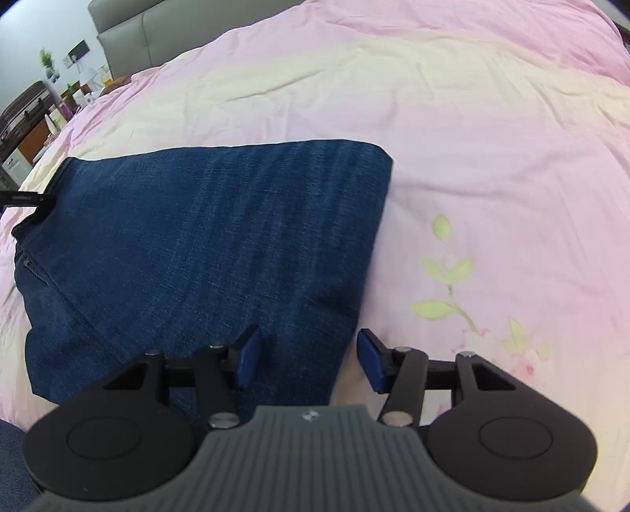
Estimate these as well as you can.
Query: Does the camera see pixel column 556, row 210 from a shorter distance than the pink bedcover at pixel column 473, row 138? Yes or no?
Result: yes
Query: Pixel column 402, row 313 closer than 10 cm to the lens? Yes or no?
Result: no
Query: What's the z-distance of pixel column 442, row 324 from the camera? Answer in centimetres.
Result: About 14.7 cm.
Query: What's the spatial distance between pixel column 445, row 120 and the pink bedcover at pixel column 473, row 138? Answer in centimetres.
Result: I'd say 3.4 cm.
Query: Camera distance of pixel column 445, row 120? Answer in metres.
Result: Estimated at 0.237 m.
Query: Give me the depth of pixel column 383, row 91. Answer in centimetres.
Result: The camera is 27.7 cm from pixel column 383, row 91.
